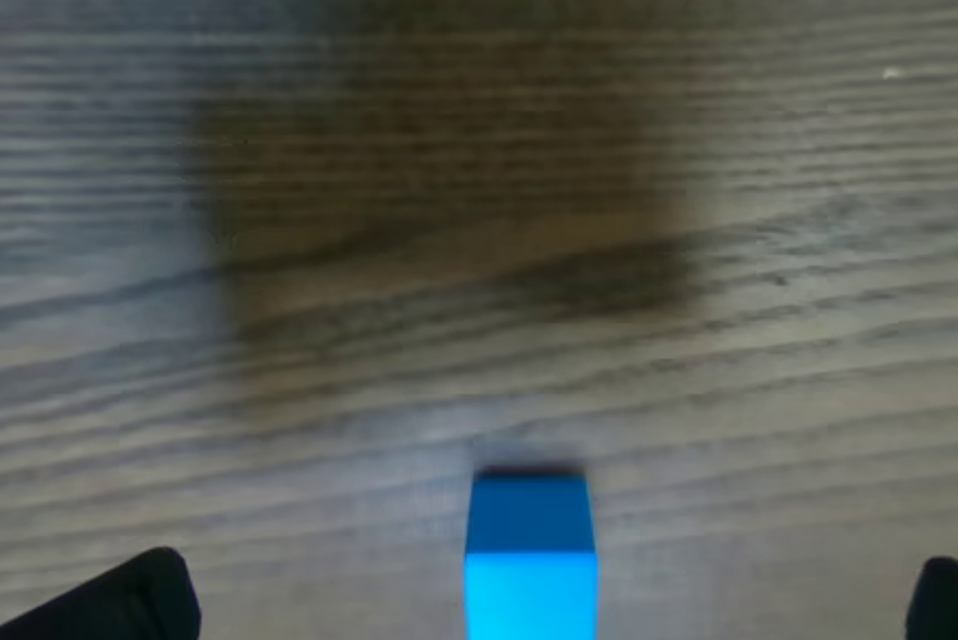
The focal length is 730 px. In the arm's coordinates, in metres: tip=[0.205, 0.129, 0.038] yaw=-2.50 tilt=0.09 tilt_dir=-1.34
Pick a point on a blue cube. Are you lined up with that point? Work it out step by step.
Blue cube: at (532, 559)
Spot straight below the gripper: (537, 408)
Offset right in the picture: about -0.001 m
Offset up in the picture: about -0.020 m
Picture right, in the arm's axes = (cos(yaw), sin(yaw)) = (cos(-2.50), sin(-2.50)) = (-0.801, -0.598)
Picture up, in the arm's axes = (-sin(yaw), cos(yaw)) = (0.598, -0.801)
Move = offset right * picture right + offset up * picture up = -0.001 * (-0.801, -0.598) + (-0.020) * (0.598, -0.801) = (-0.011, 0.017) m
Target = tip + move = (0.205, 0.129) + (-0.011, 0.017) = (0.194, 0.146) m
Distance to move = sqrt((-0.011)^2 + 0.017^2) = 0.02025 m
Lined up (within 0.02 m)? 0.02025 >= 0.02, so no
